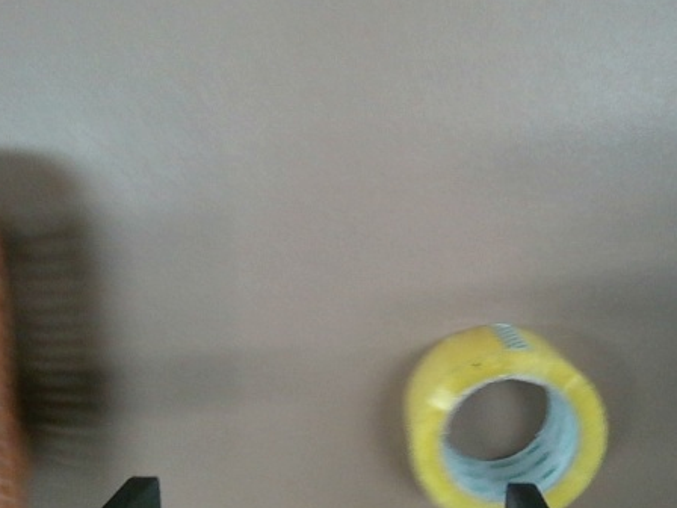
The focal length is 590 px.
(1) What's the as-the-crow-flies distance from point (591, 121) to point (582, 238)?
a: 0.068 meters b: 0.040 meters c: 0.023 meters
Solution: a
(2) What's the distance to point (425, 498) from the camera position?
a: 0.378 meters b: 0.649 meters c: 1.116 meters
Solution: a
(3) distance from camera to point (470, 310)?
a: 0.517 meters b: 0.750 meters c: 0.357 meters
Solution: c
